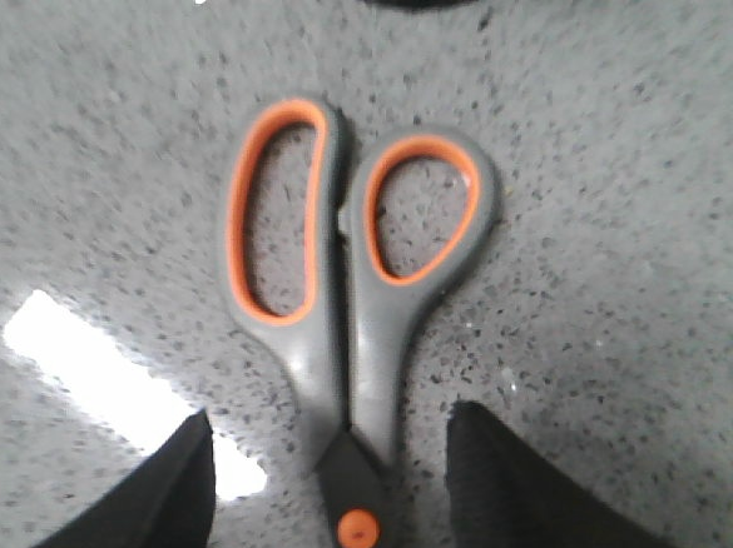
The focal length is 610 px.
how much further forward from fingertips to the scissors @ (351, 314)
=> ~5.3 centimeters.
